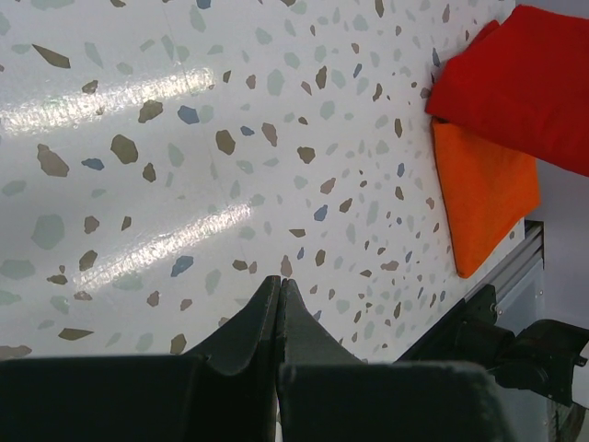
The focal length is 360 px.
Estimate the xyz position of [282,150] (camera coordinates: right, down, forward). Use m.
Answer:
(-0.015, -0.061, 0.301)

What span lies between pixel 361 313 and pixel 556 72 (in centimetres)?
33.1

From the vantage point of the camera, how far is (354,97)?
13.45 inches

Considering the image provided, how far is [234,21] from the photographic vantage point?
261 mm

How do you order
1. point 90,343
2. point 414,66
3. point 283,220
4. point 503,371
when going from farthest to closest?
point 503,371, point 414,66, point 283,220, point 90,343

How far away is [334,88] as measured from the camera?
325 millimetres

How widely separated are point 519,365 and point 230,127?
0.399 m

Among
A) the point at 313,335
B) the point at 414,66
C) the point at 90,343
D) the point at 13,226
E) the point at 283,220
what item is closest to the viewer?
the point at 313,335

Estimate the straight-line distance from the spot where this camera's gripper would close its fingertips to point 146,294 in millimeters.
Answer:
143

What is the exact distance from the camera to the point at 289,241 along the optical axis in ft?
1.040

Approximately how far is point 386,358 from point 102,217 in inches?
13.61

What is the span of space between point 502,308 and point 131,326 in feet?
1.864

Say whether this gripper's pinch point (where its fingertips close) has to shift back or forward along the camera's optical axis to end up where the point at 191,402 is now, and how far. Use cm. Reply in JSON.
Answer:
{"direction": "back", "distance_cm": 11.3}

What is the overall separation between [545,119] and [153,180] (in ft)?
1.184

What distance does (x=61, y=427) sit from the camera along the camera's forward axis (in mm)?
30

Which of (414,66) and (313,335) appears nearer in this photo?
(313,335)

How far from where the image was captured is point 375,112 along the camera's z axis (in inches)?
14.18

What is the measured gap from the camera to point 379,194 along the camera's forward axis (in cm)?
38.0

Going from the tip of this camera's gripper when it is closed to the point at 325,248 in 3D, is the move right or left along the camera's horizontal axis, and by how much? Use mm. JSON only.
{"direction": "right", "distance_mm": 32}

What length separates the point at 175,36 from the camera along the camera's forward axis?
238mm

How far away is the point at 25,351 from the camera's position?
0.691ft

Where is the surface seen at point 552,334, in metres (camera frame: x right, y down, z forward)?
(0.292, 0.128, 0.411)

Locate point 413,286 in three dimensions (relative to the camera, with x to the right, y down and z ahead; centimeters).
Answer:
(13.9, 7.7, 44.0)

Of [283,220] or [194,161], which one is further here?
[283,220]

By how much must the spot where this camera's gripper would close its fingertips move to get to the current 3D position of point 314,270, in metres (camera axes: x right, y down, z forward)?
(0.021, 0.019, 0.191)

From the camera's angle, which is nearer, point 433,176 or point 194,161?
point 194,161

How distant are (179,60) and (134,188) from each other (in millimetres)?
92
